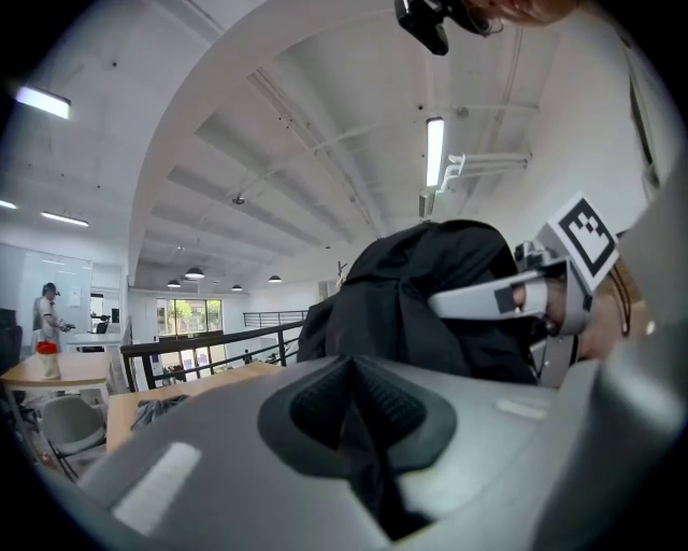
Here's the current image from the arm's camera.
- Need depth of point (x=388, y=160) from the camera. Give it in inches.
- Around 97.5 in.
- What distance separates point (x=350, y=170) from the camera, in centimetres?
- 262.2 cm or so.
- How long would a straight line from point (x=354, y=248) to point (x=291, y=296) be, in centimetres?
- Approximately 333.6 cm.
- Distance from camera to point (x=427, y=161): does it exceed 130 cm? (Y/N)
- Y
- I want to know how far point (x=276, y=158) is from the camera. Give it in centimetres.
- Estimated at 223.7 cm.
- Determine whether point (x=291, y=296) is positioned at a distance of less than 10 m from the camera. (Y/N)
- Y
